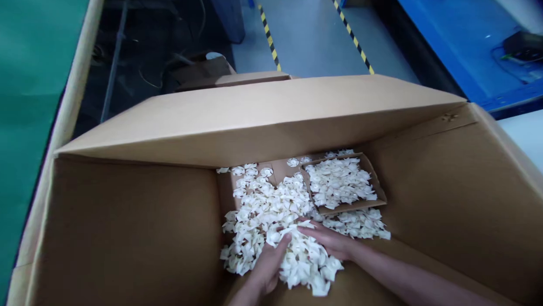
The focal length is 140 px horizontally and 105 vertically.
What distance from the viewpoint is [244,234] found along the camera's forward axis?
44.5cm

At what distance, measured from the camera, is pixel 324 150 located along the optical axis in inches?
19.85

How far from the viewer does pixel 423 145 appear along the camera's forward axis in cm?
24.5

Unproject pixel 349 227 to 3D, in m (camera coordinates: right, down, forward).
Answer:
(0.267, 0.337, 0.446)

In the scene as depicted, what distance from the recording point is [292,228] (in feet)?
1.13

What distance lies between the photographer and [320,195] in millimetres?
431

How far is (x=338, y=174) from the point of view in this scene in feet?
1.36

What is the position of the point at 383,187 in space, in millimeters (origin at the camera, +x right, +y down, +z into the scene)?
(334, 136, 376)

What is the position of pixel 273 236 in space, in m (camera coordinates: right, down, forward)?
(0.006, 0.264, 0.338)

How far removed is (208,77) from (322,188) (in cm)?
105.4

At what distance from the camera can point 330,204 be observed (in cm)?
40.9

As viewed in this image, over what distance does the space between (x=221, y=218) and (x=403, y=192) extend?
21.94 inches

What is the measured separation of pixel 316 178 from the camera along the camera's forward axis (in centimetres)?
42.2

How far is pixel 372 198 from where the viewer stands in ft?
1.31

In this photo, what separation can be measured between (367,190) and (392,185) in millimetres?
76

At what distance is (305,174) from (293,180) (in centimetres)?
6.6
